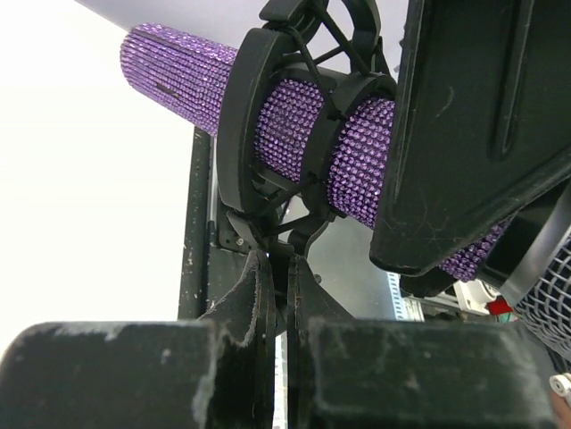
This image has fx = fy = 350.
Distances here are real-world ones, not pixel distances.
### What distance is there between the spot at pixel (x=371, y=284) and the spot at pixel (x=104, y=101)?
593 mm.

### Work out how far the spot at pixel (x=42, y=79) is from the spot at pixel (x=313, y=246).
483 mm.

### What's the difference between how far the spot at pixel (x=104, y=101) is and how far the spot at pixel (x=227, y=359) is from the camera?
439 mm.

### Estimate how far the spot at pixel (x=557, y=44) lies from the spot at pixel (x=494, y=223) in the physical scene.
41 mm.

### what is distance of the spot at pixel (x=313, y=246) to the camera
666 mm.

